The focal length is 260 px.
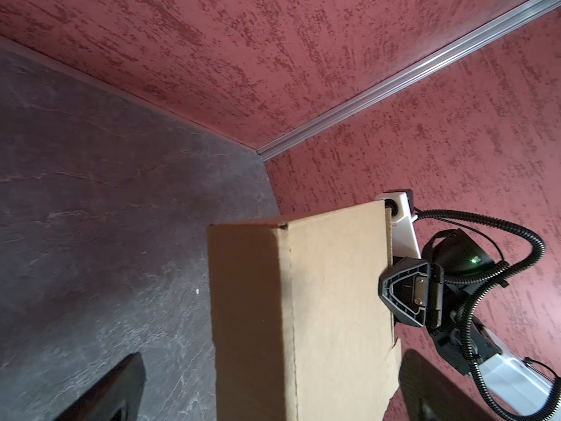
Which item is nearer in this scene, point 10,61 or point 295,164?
point 10,61

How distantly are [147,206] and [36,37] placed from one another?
20.5 cm

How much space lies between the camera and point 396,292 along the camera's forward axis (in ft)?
0.924

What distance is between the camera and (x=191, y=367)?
12.56 inches

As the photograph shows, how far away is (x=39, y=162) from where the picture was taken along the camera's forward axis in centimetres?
24.2

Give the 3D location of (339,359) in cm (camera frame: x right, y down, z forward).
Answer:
(3.3, 7.8, 14.5)

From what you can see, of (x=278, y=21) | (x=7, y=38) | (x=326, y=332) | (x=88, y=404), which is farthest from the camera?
(x=278, y=21)

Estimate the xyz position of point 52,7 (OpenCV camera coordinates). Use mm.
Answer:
(-234, -193, 262)

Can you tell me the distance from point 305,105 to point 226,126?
0.704ft

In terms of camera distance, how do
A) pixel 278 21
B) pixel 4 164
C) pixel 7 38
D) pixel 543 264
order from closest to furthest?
pixel 4 164
pixel 7 38
pixel 278 21
pixel 543 264

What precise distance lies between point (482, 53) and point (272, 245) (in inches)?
34.58

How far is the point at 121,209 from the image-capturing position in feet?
1.004

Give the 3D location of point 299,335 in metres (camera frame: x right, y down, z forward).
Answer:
(0.007, 0.048, 0.106)

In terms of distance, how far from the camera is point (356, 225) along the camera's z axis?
180 mm

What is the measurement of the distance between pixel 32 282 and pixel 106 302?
64 mm

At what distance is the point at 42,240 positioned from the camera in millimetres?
223

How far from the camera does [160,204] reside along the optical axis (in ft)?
1.207

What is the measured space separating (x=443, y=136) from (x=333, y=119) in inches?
11.82

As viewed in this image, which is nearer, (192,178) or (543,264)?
(192,178)

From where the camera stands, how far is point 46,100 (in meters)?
0.269

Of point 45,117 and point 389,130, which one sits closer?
point 45,117

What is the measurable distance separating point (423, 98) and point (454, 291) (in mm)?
569

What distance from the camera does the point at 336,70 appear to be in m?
0.581
